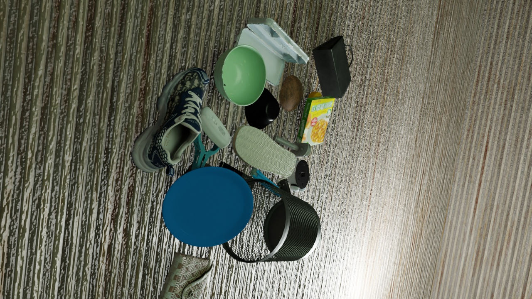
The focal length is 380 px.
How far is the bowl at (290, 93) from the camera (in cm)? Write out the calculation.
Edges: (295, 76), (286, 111)
True size across the view ≈ 11.2 cm
Apparent size = √((295 − 286)² + (111 − 76)²) = 36 px
Depth = focal length × true size ÷ apparent size = 380 × 11.2 ÷ 36 = 118.2 cm
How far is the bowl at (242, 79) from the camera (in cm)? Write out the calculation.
Edges: (243, 45), (243, 106)
True size across the view ≈ 15.7 cm
Apparent size = 106 − 45 = 61 px
Depth = focal length × true size ÷ apparent size = 380 × 15.7 ÷ 61 = 97.8 cm
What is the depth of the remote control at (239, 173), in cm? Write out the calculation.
Edges: (220, 161), (254, 185)
True size across the view ≈ 11.6 cm
Apparent size = √((254 − 220)² + (185 − 161)²) = 42 px
Depth = focal length × true size ÷ apparent size = 380 × 11.6 ÷ 42 = 105.0 cm
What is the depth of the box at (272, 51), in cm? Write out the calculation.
Edges: (237, 35), (279, 83)
True size across the view ≈ 17.4 cm
Apparent size = √((279 − 237)² + (83 − 35)²) = 64 px
Depth = focal length × true size ÷ apparent size = 380 × 17.4 ÷ 64 = 103.3 cm
